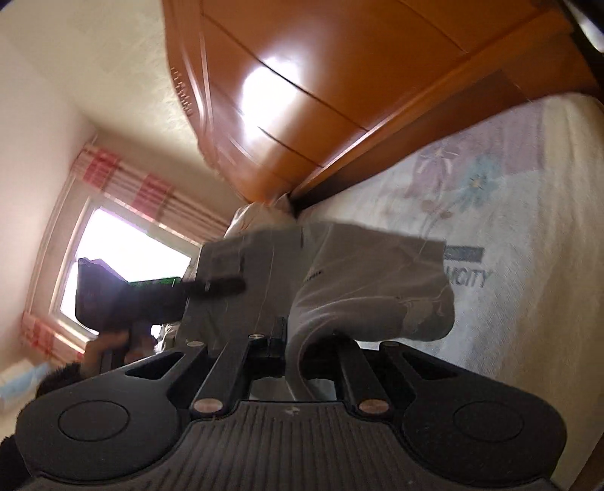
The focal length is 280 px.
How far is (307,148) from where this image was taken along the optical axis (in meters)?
0.59

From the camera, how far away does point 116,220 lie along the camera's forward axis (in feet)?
8.12

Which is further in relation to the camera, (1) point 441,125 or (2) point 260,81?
(2) point 260,81

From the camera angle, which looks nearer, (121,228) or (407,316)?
(407,316)

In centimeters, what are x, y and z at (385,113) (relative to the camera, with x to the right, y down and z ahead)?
(12.7, -20.1, 33.3)

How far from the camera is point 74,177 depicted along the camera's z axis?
6.879ft

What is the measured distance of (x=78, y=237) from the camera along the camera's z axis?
2.26 m

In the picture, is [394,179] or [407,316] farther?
[394,179]

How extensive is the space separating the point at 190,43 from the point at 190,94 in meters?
0.34

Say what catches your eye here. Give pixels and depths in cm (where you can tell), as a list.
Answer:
- pink checked curtain (151,196): 231.1 cm
- bright window (113,261)

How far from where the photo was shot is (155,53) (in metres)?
0.71

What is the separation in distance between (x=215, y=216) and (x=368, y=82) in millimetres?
2285

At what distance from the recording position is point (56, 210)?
2.08m

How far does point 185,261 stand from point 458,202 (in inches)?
106.01

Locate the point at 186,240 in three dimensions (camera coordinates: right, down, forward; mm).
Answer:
(-987, -179, 2511)

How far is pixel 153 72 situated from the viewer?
855 millimetres

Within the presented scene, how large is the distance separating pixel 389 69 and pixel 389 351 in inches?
12.24

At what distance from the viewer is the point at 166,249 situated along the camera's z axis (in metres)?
2.61
